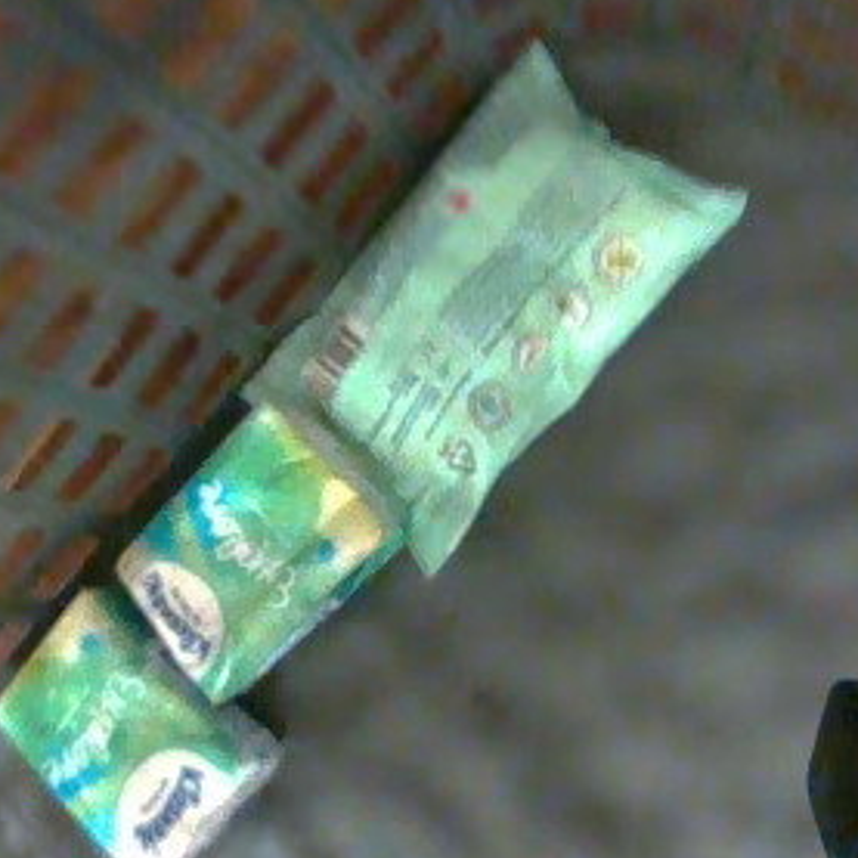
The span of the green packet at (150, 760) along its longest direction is 77mm.
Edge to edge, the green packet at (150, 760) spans 51mm.
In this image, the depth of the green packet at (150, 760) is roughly 287mm.
